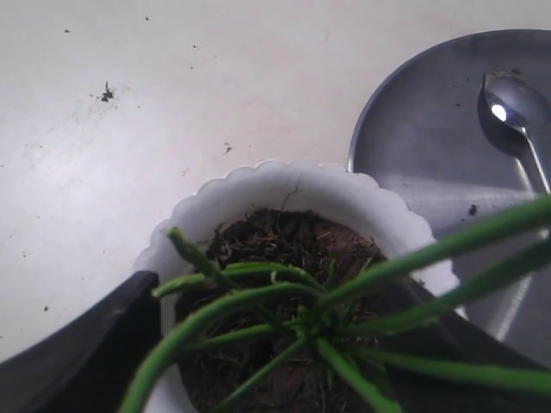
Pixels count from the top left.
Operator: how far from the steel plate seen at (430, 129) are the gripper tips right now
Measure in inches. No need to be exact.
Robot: 8 inches
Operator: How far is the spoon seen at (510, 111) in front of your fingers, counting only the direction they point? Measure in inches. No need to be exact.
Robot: 7 inches
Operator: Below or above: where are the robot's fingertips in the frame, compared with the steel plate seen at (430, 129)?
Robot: below
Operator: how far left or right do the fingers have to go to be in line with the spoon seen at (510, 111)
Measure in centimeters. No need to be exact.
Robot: 16 centimeters to the right
